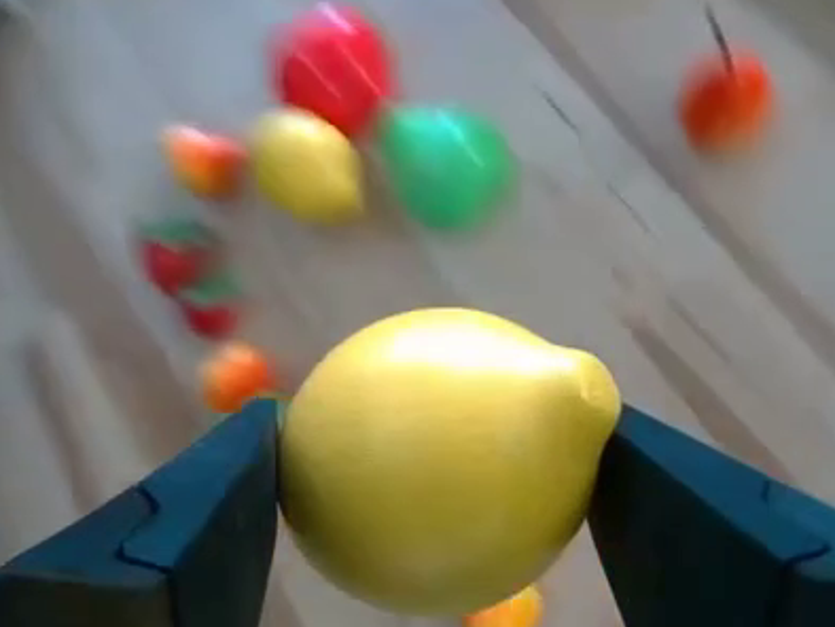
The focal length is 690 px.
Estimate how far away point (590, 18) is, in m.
0.276
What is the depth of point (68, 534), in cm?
6.3
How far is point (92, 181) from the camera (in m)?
0.379
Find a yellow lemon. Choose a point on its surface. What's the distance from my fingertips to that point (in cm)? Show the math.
Where the fingertips would meet: pixel (439, 421), depth: about 10.9 cm
Yellow lemon: pixel (441, 450), depth: about 8.1 cm
Forward = object depth - fingertip depth = 8.1 - 10.9 = -2.8 cm
Right of the fingertips: about -0.2 cm
Down from the fingertips: about -0.1 cm
Straight-line distance = sqrt(forward^2 + right^2 + down^2) = sqrt((-2.8)^2 + (-0.2)^2 + (-0.1)^2) = 2.8 cm
